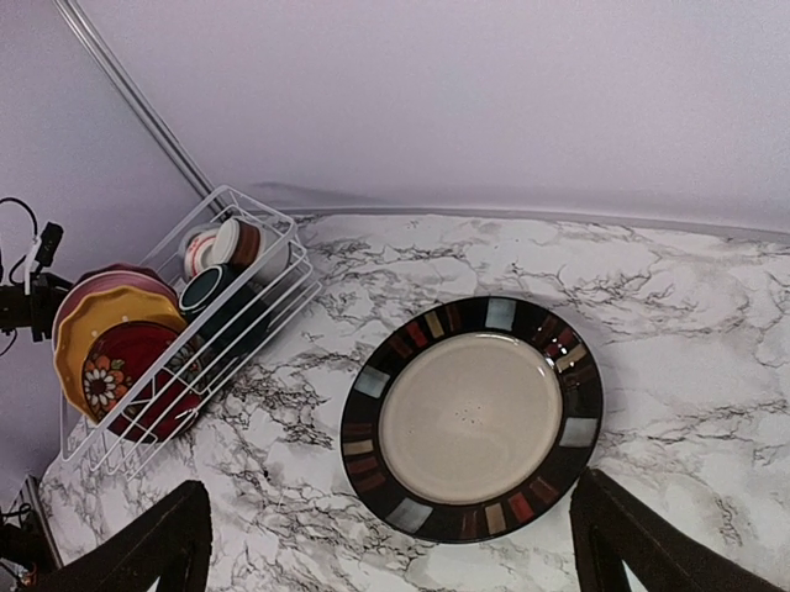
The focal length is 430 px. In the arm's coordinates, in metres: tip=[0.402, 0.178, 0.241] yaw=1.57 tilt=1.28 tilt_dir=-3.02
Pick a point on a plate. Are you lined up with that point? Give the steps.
Plate: at (473, 413)
Going straight down, the gripper lands at: (519, 580)
Offset right in the picture: about -0.016 m
Offset up in the picture: about 0.141 m
Picture right, in the arm's axes = (cos(yaw), sin(yaw)) = (cos(1.57), sin(1.57)) = (0.001, 1.000)
Picture up, in the arm's axes = (-sin(yaw), cos(yaw)) = (-1.000, 0.001)
Move = offset right * picture right + offset up * picture up = -0.016 * (0.001, 1.000) + 0.141 * (-1.000, 0.001) = (-0.141, -0.016) m
Target = tip + move = (0.402, 0.178) + (-0.141, -0.016) = (0.261, 0.162) m
Length of the move = sqrt((-0.141)^2 + (-0.016)^2) = 0.142 m
Lined up (within 0.02 m)? 0.142 >= 0.02, so no
